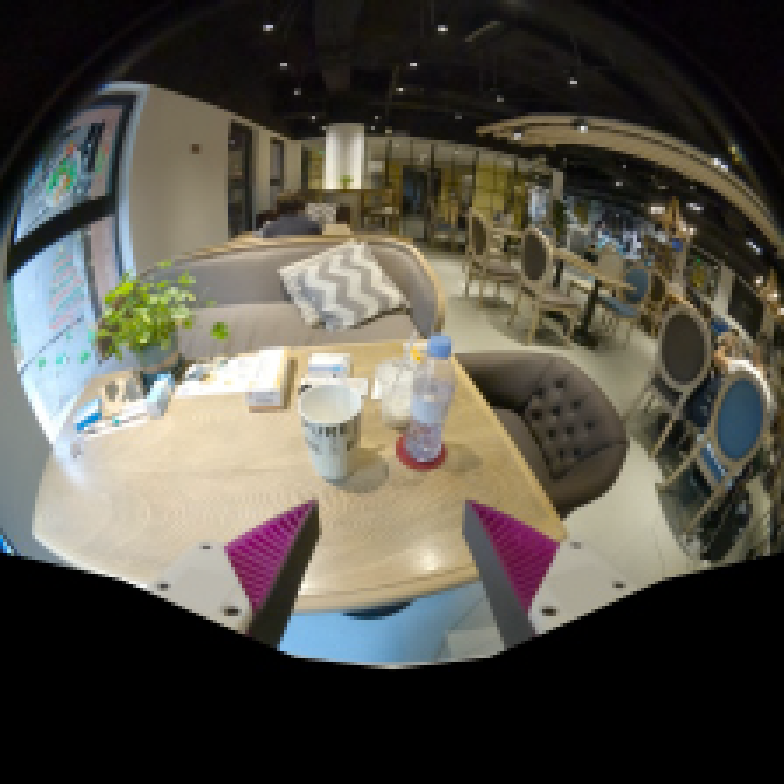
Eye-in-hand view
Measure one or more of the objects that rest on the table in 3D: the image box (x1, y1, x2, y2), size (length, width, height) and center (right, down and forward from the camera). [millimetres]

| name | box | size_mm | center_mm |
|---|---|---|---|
| white paper cup | [298, 385, 360, 480] | [90, 89, 131] | [-90, 68, 456] |

